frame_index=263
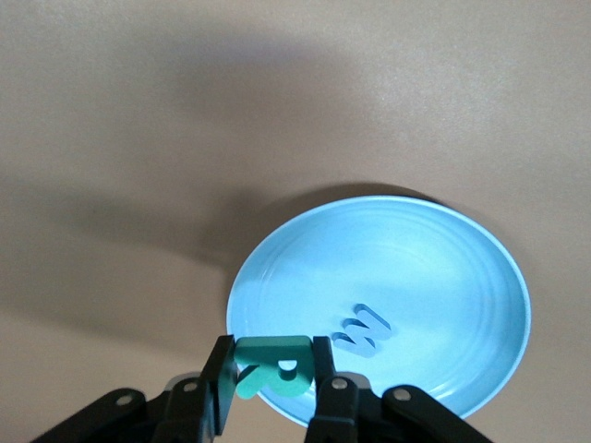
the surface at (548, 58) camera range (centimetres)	19
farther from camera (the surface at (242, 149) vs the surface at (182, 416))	surface at (242, 149)
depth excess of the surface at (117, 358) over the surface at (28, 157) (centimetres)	6
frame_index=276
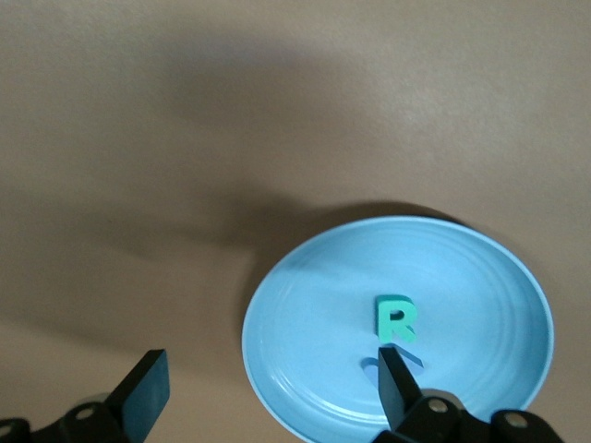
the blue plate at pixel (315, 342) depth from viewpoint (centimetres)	26
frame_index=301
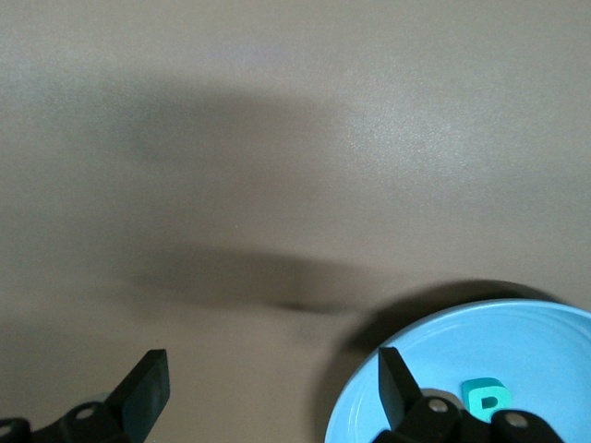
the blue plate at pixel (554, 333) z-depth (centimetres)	21
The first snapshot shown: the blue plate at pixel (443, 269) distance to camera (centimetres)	24
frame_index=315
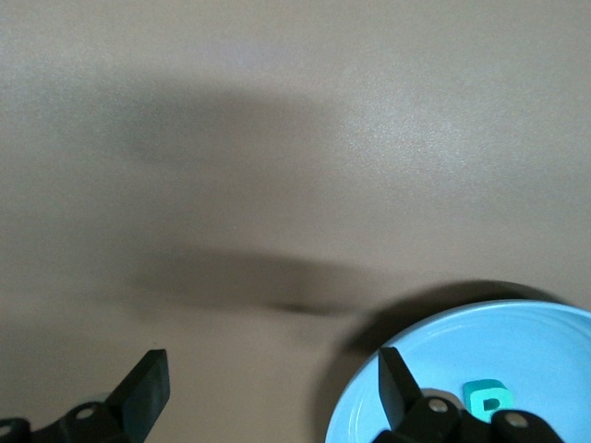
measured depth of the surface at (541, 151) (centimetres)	18
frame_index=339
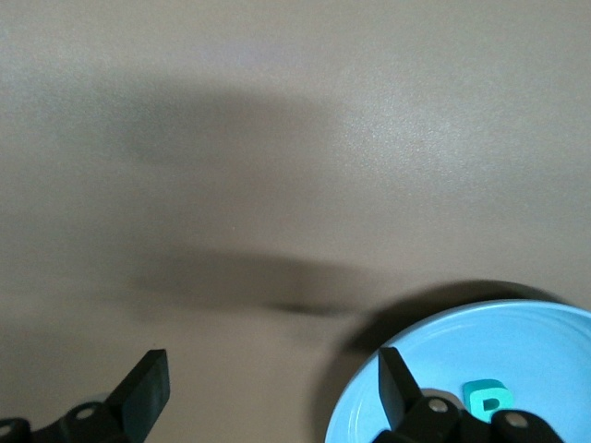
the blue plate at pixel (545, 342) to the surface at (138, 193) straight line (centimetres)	25
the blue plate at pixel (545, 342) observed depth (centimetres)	21
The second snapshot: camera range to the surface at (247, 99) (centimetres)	21
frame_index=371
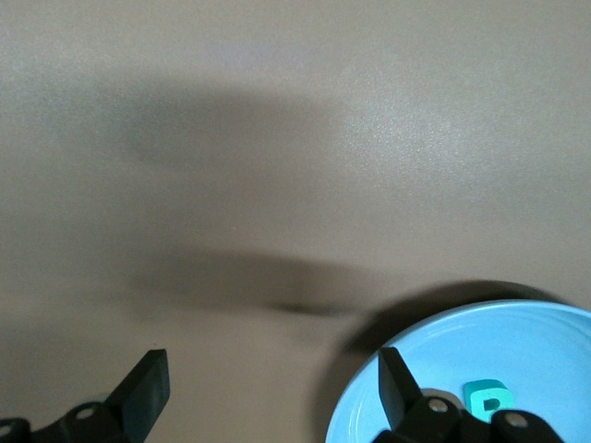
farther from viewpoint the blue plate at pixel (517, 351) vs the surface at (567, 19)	blue plate at pixel (517, 351)
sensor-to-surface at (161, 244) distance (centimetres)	20
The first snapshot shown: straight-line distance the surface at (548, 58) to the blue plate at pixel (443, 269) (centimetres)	13
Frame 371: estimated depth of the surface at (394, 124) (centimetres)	18
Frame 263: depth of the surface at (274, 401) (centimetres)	27
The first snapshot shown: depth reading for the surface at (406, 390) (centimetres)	11
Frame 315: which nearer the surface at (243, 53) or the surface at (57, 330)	surface at (243, 53)
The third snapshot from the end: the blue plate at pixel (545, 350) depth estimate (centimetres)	21
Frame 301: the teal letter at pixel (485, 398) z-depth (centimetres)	22
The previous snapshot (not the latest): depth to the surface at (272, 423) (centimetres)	23
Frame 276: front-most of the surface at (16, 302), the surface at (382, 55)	surface at (382, 55)
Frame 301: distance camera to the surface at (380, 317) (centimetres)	21
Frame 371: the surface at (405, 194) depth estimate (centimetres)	19
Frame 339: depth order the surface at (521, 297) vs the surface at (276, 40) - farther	surface at (521, 297)
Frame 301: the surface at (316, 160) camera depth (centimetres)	19
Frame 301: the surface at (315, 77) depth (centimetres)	18
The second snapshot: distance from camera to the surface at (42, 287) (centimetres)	26
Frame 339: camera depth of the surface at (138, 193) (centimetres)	19
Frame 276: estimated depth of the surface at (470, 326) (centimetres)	24
